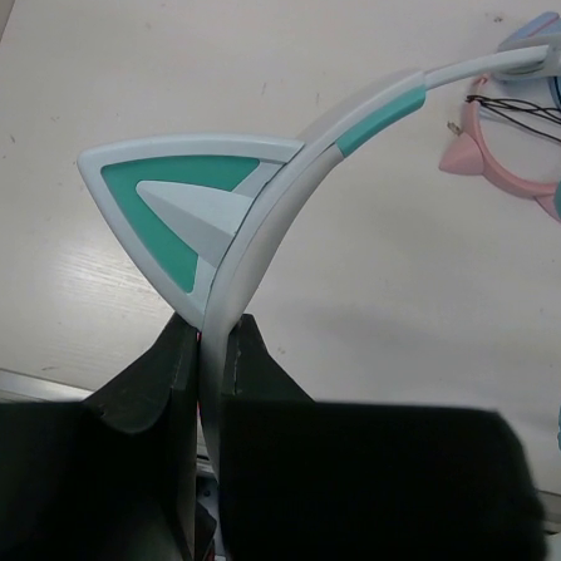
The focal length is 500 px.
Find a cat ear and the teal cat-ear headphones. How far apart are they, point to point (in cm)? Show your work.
Cat ear: pixel (461, 160), depth ~ 56.7 cm
Teal cat-ear headphones: pixel (202, 208), depth ~ 11.5 cm
Difference in the image plane ~ 28.8 cm
Depth difference = 56.7 - 11.5 = 45.2 cm
Distance = sqrt(difference in the image plane**2 + depth difference**2) = sqrt(28.8**2 + 45.2**2) = 53.6 cm
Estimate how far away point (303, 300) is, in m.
0.540
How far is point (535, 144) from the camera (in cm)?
59.3
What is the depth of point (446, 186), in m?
0.575
